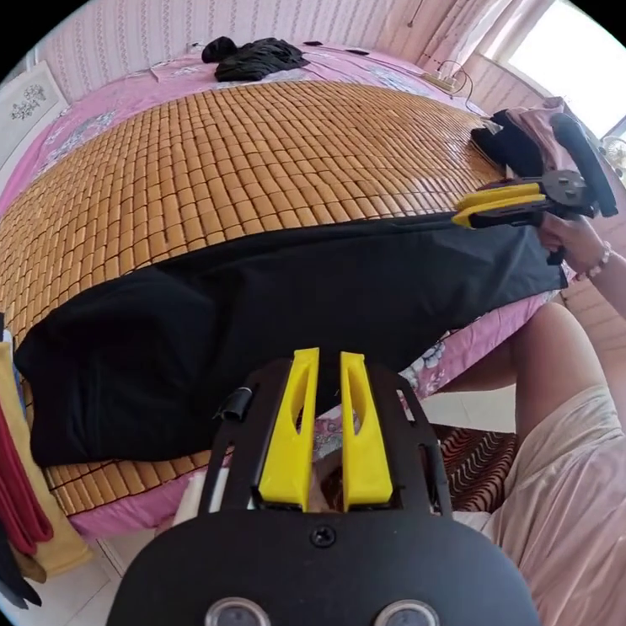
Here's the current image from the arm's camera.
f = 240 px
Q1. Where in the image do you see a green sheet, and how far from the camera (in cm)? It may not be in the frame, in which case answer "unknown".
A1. unknown

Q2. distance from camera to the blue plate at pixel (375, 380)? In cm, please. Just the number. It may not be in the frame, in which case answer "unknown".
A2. unknown

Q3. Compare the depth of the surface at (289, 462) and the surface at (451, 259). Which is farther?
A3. surface at (451, 259)

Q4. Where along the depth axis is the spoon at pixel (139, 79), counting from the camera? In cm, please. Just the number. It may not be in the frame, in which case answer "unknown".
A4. unknown

